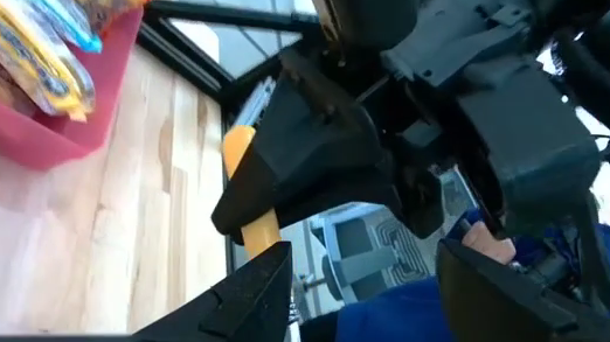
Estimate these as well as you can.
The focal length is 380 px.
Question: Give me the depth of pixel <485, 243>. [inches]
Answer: 23.0 in

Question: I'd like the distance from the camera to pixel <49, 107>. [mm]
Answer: 330 mm

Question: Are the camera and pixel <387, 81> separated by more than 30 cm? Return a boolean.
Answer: False

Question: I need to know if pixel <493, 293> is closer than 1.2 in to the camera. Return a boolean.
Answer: False

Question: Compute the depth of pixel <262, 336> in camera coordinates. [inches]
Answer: 3.0 in

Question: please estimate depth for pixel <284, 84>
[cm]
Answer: 16.4 cm

